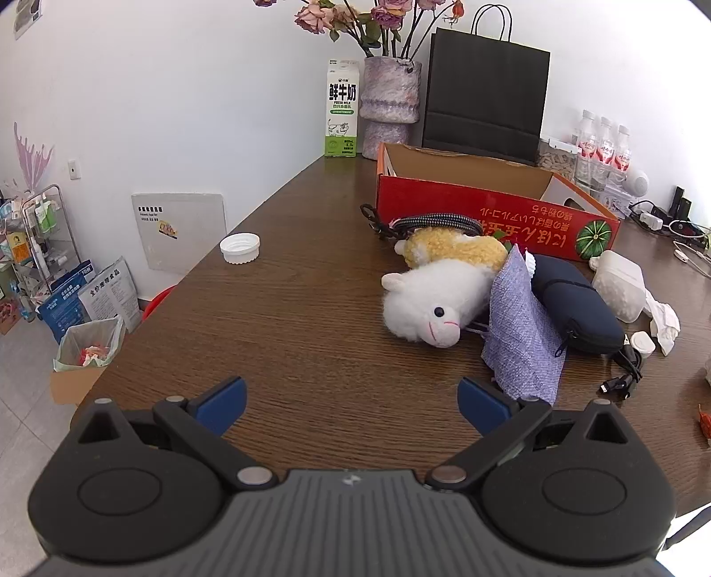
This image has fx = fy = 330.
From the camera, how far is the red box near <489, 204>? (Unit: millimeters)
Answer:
340 millimeters.
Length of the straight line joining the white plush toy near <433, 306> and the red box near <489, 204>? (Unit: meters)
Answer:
0.193 meters.
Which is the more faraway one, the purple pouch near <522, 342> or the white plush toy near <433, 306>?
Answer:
The white plush toy.
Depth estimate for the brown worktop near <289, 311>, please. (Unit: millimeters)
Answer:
263 millimeters.
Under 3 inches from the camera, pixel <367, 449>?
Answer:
Nope.
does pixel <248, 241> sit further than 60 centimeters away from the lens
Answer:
Nope.
